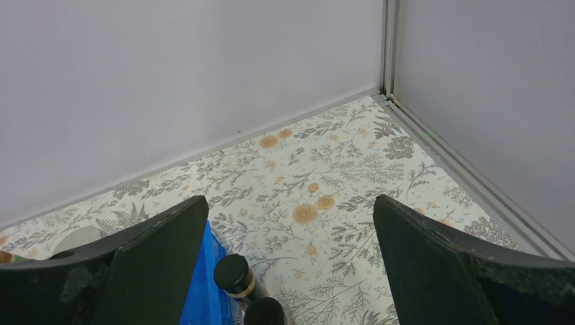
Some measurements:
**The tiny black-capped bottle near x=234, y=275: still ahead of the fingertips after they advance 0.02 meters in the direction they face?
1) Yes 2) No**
1

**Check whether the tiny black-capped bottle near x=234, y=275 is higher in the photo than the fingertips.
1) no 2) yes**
1

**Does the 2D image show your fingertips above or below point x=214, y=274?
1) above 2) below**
1

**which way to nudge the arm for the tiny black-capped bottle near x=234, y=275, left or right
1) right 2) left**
2

